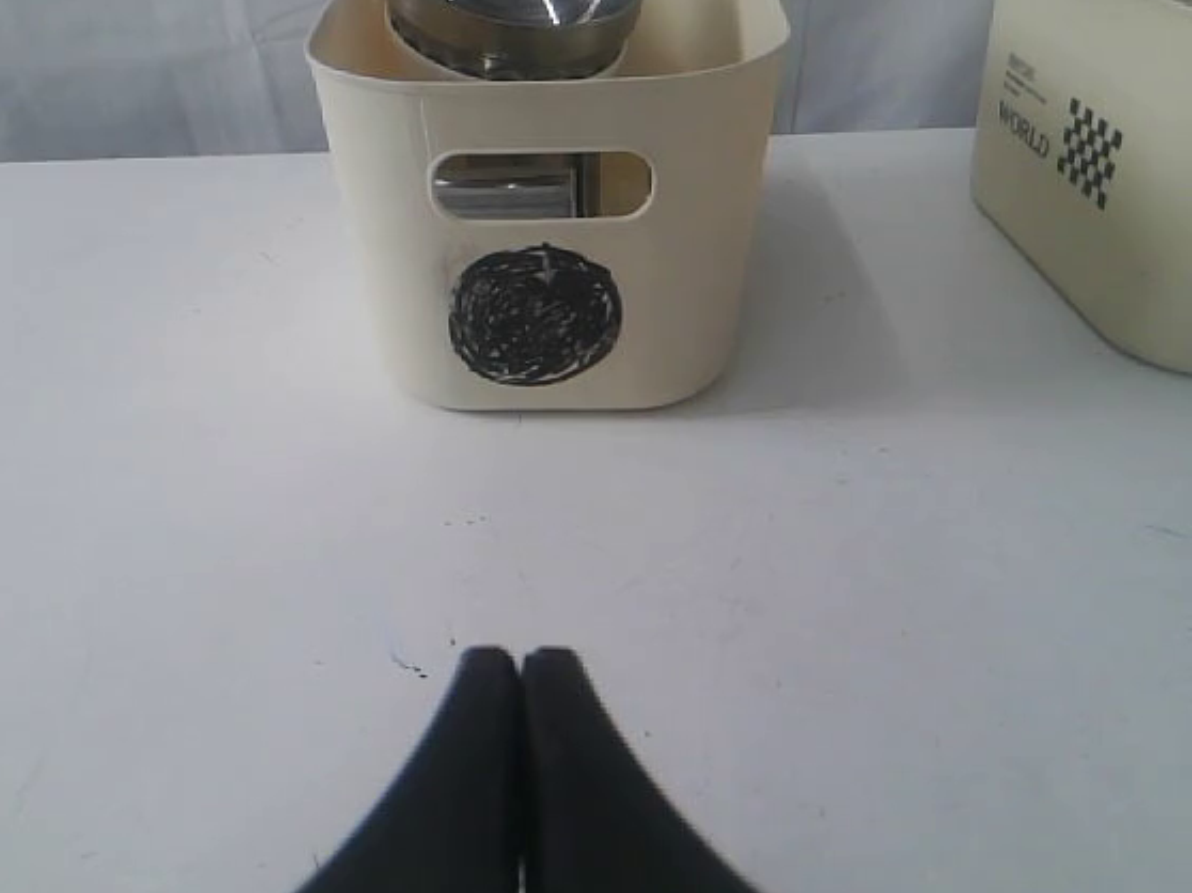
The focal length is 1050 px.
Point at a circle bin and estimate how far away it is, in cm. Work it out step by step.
Position in the image: (601, 310)
Edge pixels: (342, 194), (759, 194)
Span in the image = 759 - 342 = 417 px
Physical span ~ 15.6 cm
Depth = focal length * physical span / span in the image = 1050 * 15.6 / 417 = 39.3 cm
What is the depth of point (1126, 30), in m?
0.418
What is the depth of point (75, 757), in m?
0.306
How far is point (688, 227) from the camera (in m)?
0.384
